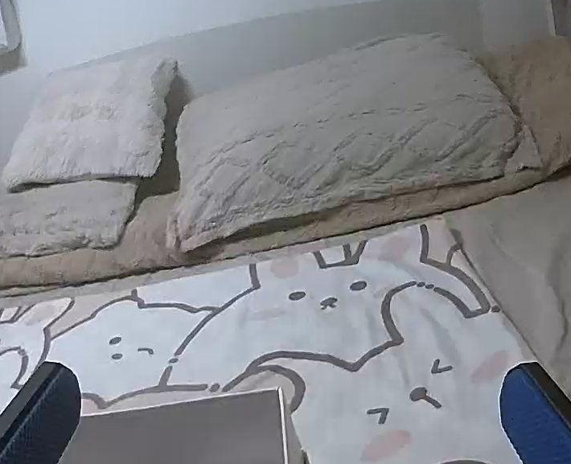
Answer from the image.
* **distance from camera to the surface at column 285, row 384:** 51.9 centimetres
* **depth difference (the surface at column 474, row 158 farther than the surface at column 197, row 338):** 18.0 centimetres
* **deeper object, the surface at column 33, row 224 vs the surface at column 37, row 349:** the surface at column 33, row 224
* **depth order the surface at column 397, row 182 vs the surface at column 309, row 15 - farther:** the surface at column 309, row 15
